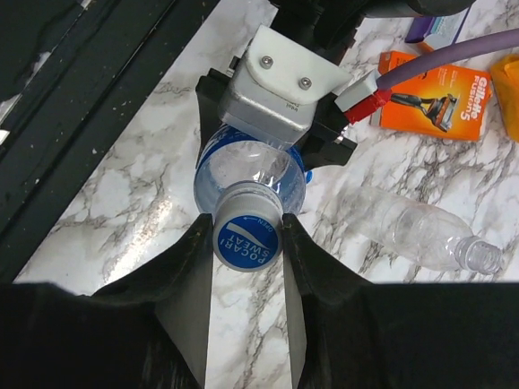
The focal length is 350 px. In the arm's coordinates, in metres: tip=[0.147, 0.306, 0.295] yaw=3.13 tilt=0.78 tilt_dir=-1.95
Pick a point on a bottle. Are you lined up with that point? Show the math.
Bottle: at (248, 182)
Where the gripper would land if it went straight down: (249, 222)
Gap right in the image ~ 0.002 m
Gap up in the image ~ 0.016 m
Image right, in the arm's axes = (cos(yaw), sin(yaw)) = (cos(3.13), sin(3.13)) = (-1.000, 0.012)
Image up, in the arm's axes = (-sin(yaw), cos(yaw)) = (-0.012, -1.000)
Move = gap right * image right + gap up * image up = 0.002 * (-1.000, 0.012) + 0.016 * (-0.012, -1.000) = (-0.002, -0.016) m
New position = tip + move = (0.147, 0.306) + (-0.002, -0.016) = (0.145, 0.290) m
Distance to move = sqrt((-0.002)**2 + (-0.016)**2) = 0.016 m
Lined up (within 0.02 m)? 0.016 < 0.02, so yes
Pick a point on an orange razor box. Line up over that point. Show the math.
Orange razor box: at (442, 102)
Where the gripper would land if it went straight down: (249, 222)
Gap right in the image ~ 0.362 m
Gap up in the image ~ 0.065 m
Image right, in the arm's axes = (cos(yaw), sin(yaw)) = (cos(3.13), sin(3.13)) = (-1.000, 0.012)
Image up, in the arm's axes = (-sin(yaw), cos(yaw)) = (-0.012, -1.000)
Move = gap right * image right + gap up * image up = 0.362 * (-1.000, 0.012) + 0.065 * (-0.012, -1.000) = (-0.363, -0.061) m
New position = tip + move = (0.147, 0.306) + (-0.363, -0.061) = (-0.216, 0.245) m
Distance to move = sqrt((-0.363)**2 + (-0.061)**2) = 0.368 m
Lined up to begin with (within 0.02 m)? 0.368 >= 0.02, so no
